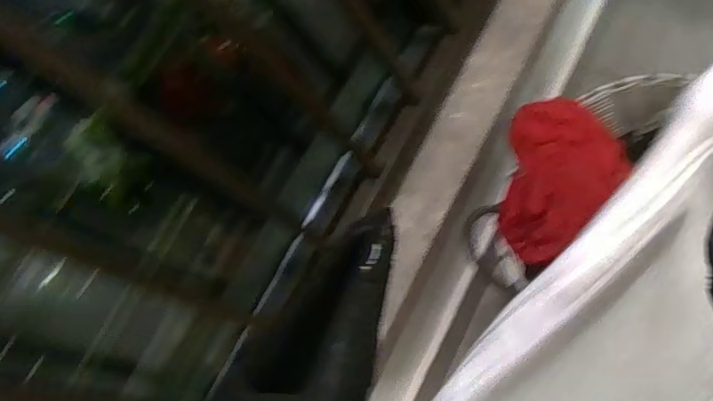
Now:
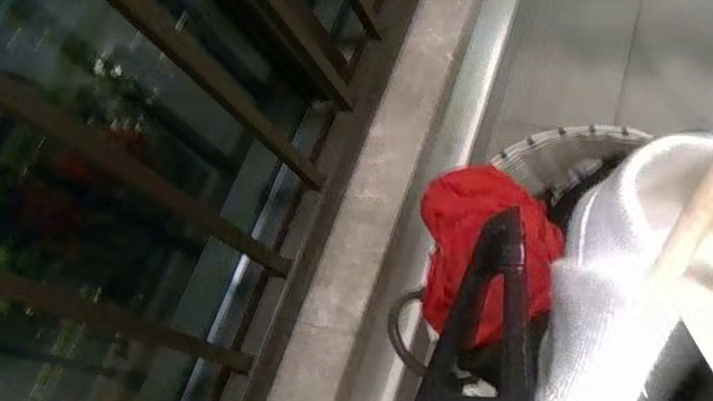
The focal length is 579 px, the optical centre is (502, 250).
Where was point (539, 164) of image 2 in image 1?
[626, 106]
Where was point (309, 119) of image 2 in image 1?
[416, 41]
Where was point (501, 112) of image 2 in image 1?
[595, 60]
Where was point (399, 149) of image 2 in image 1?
[494, 79]
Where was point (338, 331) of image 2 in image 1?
[417, 235]
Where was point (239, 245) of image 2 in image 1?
[343, 142]
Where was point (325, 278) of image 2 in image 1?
[411, 188]
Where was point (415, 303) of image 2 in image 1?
[491, 217]
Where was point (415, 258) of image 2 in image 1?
[496, 178]
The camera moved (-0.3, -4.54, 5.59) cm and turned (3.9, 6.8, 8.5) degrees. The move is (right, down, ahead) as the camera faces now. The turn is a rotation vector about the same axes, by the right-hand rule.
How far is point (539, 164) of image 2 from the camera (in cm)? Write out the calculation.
Match in image 1: (626, 106)
Lens distortion: small
Without the rotation = (626, 106) rotated by (-3.9, -6.8, -8.5) degrees = (536, 138)
Parallax in y = 138 − 164 = -26 px
Pixels from centre = 138 − 250 = -112 px
Depth = (focal length × move down − pixels from centre × move ahead) ÷ parallax = (579 × (-4.54) − (-112) × 5.59) ÷ (-26) = (-2628.66 − (-626.08)) ÷ (-26) = -2002.58 ÷ (-26) = 77.0 cm
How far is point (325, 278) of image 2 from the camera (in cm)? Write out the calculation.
Match in image 1: (411, 188)
Lens distortion: small
Without the rotation = (411, 188) rotated by (-3.9, -6.8, -8.5) degrees = (334, 246)
Parallax in y = 246 − 278 = -32 px
Pixels from centre = 246 − 250 = -4 px
Depth = (focal length × move down − pixels from centre × move ahead) ÷ parallax = (579 × (-4.54) − (-4) × 5.59) ÷ (-32) = (-2628.66 − (-22.36)) ÷ (-32) = -2606.3 ÷ (-32) = 81.4 cm
